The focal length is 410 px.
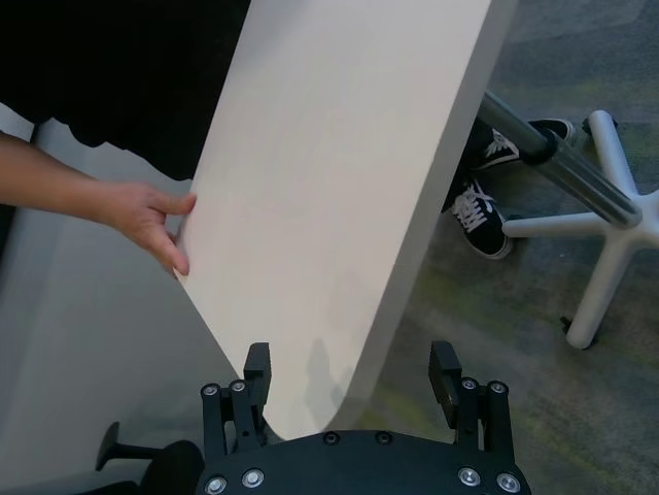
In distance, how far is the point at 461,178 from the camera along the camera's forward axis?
3.340 feet

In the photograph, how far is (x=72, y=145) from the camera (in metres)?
1.160

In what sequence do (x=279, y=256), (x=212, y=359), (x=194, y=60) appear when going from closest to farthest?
(x=279, y=256) → (x=194, y=60) → (x=212, y=359)

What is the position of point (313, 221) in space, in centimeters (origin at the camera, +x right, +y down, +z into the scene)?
(-0.7, -1.8, 23.8)

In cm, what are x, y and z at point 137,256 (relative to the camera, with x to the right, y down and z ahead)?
(-62.4, 1.5, 134.2)

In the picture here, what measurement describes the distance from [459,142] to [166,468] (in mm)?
1498

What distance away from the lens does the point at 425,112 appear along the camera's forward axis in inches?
7.06

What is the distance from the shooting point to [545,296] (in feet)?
2.935

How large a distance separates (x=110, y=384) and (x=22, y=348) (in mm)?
304

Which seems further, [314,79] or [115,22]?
[115,22]

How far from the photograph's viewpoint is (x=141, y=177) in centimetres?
128.6

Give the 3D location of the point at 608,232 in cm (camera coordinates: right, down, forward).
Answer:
(51.8, -3.5, 73.2)

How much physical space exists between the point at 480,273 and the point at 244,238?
0.857m

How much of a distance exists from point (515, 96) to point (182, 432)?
1660 mm

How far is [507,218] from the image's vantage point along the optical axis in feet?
3.316

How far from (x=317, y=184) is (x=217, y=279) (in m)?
0.147

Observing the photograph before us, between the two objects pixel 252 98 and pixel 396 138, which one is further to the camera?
pixel 252 98

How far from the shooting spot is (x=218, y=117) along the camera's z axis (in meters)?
0.472

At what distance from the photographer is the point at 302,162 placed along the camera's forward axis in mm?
267

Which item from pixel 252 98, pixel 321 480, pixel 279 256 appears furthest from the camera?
pixel 252 98

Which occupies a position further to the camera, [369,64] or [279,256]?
[279,256]

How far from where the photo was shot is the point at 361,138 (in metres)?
0.216

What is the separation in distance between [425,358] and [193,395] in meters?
0.977
